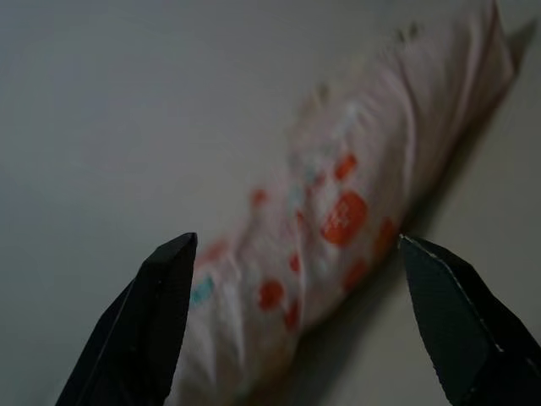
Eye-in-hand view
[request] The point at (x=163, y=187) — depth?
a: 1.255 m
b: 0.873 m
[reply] b
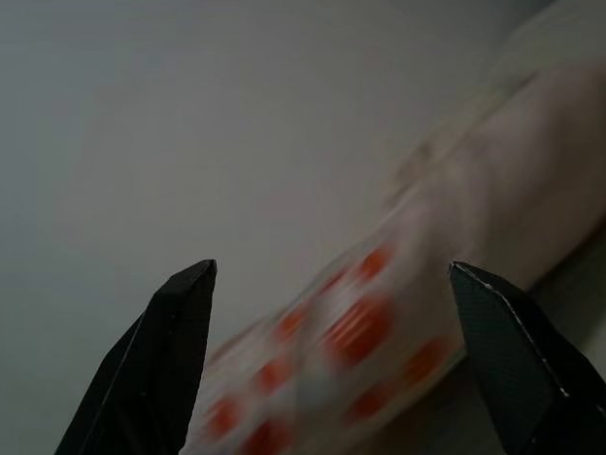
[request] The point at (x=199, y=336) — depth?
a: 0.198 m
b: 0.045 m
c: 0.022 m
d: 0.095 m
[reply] d
